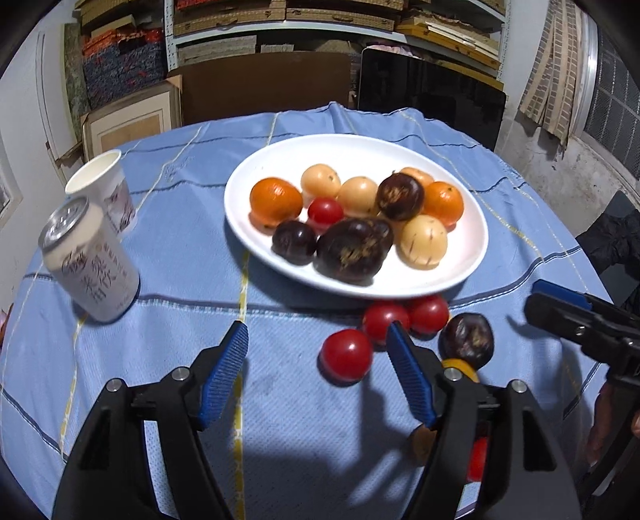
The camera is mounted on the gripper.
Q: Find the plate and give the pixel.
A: (459, 276)
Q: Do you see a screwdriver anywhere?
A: no
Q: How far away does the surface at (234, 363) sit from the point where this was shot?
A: Around 0.097 meters.
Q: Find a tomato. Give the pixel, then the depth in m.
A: (345, 353), 0.127 meters
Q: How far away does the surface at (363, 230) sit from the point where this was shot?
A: Somewhere near 0.156 meters.
